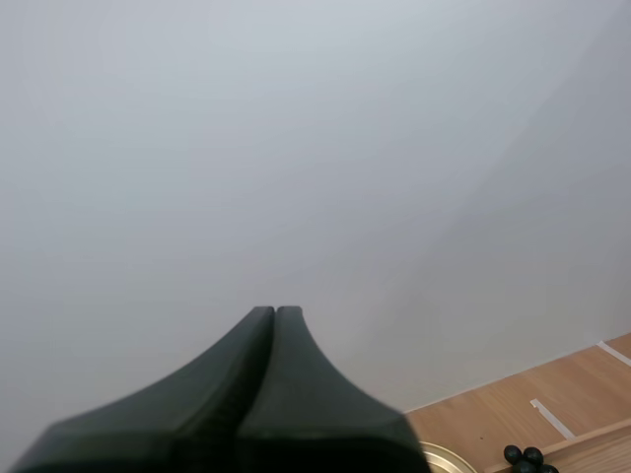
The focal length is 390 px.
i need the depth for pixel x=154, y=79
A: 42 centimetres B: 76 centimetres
A: 42 centimetres
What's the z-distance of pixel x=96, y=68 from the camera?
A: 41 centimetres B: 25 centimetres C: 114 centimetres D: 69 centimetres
A: 41 centimetres
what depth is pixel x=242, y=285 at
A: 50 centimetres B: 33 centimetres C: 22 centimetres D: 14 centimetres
A: 50 centimetres
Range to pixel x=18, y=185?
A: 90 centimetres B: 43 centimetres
B: 43 centimetres
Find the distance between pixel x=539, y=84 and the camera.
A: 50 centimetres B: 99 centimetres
A: 50 centimetres
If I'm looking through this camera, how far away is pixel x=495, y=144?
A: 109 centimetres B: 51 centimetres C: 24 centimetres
B: 51 centimetres
